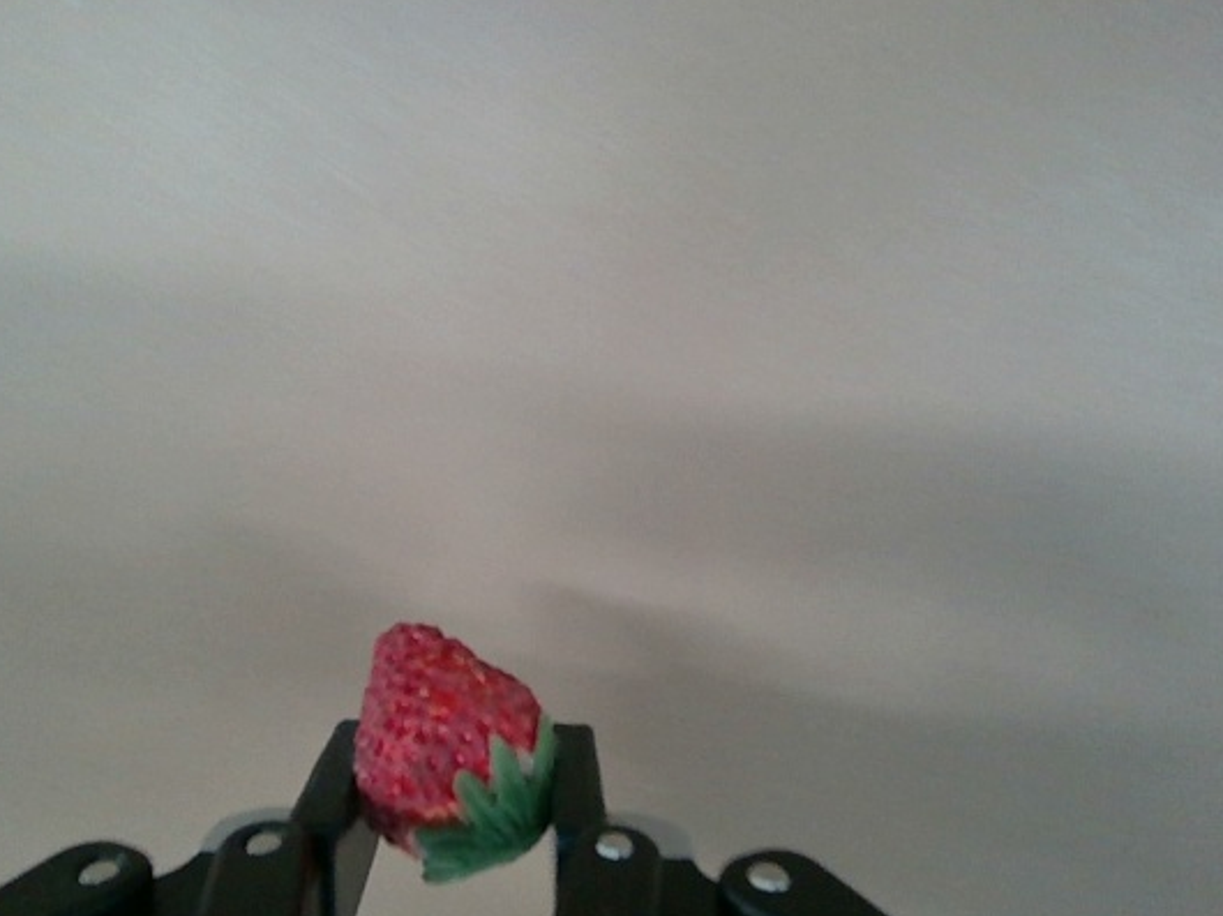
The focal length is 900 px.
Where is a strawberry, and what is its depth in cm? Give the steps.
Position in the image: (453, 764)
Opposite edges: (454, 640), (454, 877)
Size in the image = 877 - 640 = 237 px
True size ≈ 3.5 cm
Depth = focal length × true size / size in the image = 900 × 3.5 / 237 = 13.3 cm
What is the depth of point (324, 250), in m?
0.214
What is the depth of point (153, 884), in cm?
11.1
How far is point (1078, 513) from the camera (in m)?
0.203
